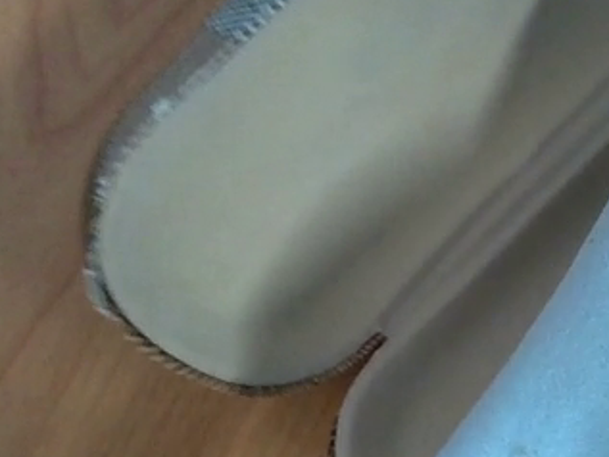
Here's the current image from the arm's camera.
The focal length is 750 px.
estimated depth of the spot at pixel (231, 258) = 10.5cm.
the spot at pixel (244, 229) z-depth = 10.5cm.
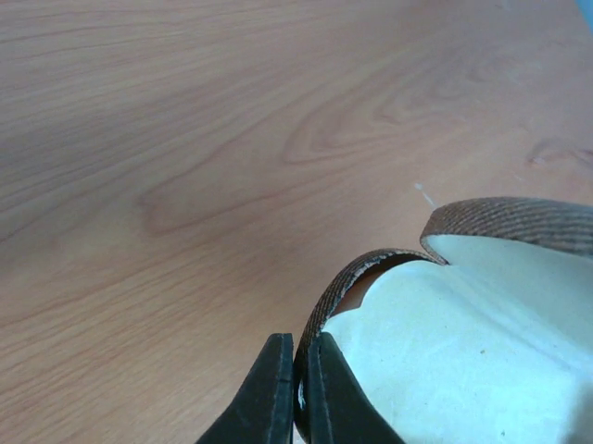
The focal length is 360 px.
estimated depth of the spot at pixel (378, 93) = 28.6cm.
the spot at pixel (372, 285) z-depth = 11.1cm.
